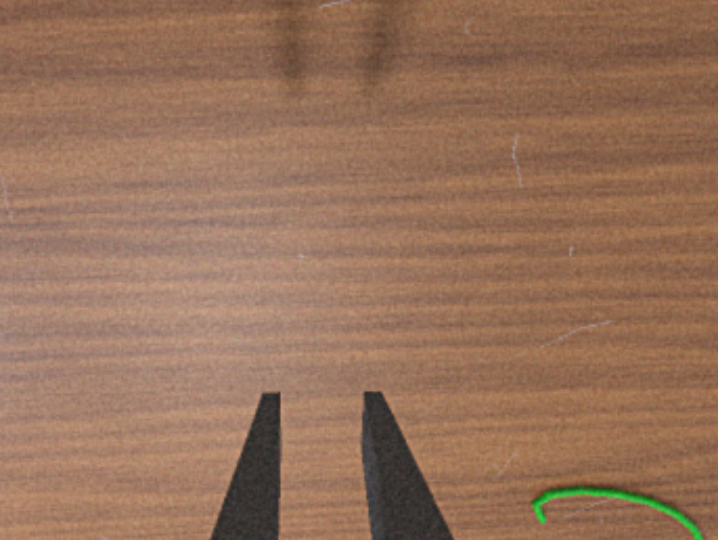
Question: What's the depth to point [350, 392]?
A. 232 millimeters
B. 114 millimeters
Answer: A

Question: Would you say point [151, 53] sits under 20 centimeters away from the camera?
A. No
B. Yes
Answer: B

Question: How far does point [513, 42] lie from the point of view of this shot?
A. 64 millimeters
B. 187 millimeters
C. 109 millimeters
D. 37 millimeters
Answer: B

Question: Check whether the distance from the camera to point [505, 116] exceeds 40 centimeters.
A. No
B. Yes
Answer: A

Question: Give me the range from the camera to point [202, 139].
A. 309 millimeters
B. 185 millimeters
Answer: B

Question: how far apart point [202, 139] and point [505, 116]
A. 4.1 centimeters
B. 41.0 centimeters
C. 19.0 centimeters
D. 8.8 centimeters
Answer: D

